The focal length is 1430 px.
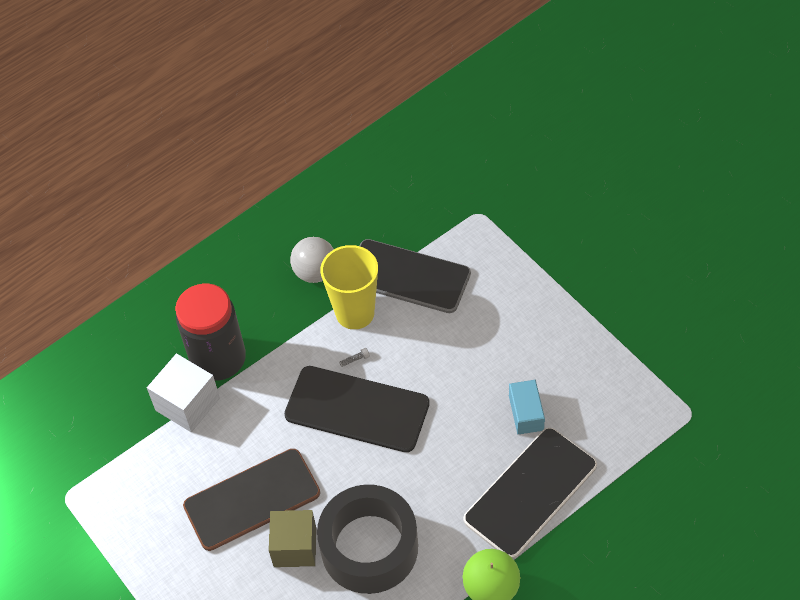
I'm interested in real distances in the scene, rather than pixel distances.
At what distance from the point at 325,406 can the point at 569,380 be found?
289mm

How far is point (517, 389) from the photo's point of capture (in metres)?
1.651

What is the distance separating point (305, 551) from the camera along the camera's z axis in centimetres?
154.2

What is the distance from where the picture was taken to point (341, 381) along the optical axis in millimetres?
1695

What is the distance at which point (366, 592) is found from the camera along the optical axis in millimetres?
1554

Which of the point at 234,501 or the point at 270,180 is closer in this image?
the point at 234,501

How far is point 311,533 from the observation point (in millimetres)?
1548

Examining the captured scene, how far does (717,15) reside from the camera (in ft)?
6.570

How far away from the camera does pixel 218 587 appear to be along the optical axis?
1568mm

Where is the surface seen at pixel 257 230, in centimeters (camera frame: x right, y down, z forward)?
(-18.3, -8.9, 183.4)

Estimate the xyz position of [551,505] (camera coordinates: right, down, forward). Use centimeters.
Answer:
(16.9, 22.9, 159.5)

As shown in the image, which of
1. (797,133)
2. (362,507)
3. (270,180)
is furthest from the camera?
(270,180)

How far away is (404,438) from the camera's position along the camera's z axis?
5.411ft

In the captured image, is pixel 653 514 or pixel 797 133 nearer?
pixel 653 514

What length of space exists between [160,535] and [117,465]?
0.348 ft

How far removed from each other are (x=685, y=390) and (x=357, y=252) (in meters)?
0.418

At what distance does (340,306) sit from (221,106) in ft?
4.888

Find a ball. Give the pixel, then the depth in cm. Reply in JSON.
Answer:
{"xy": [309, 258], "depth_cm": 174.2}
